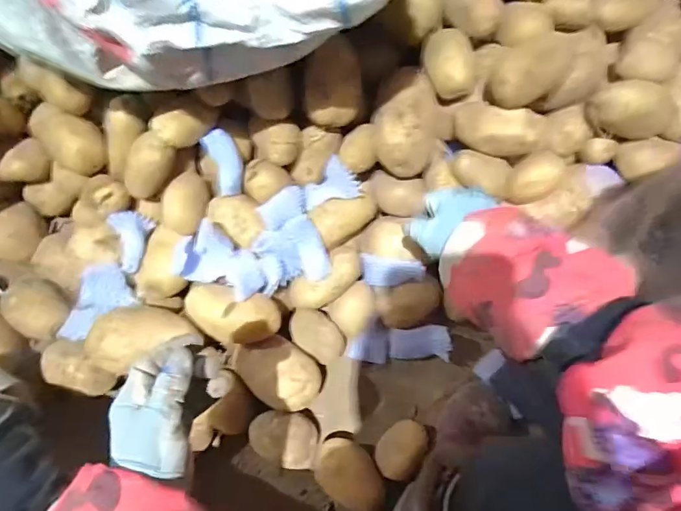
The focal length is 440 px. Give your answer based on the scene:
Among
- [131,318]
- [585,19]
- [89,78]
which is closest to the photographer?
[89,78]

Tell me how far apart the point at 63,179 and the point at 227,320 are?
36.0cm

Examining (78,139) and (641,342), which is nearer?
(641,342)

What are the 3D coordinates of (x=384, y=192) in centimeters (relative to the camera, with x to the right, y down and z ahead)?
(6.4, -9.2, 64.5)

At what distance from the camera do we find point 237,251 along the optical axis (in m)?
0.579

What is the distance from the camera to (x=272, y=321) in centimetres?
57.8

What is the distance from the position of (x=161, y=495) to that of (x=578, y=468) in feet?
0.899

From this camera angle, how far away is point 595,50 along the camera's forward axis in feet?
2.055

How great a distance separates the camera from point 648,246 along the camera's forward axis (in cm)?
46.5

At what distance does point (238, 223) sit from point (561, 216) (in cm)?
46.4

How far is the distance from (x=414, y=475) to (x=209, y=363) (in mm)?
313

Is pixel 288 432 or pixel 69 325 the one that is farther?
pixel 69 325

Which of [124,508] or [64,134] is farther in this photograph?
[64,134]

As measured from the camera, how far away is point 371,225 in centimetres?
67.1

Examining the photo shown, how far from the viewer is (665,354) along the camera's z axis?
26.2 cm

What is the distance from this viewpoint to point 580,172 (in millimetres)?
633

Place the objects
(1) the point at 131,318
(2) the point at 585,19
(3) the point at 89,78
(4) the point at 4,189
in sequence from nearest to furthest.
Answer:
(3) the point at 89,78 < (1) the point at 131,318 < (2) the point at 585,19 < (4) the point at 4,189

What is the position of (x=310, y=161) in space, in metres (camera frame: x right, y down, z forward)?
(-0.042, -0.131, 0.609)

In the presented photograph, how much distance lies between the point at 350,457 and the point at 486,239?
358mm

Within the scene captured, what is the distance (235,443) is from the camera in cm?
63.5

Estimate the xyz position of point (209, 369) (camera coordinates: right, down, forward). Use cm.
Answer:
(-18.2, 15.8, 60.8)

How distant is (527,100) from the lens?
21.72 inches

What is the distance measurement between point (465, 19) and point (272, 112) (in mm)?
286
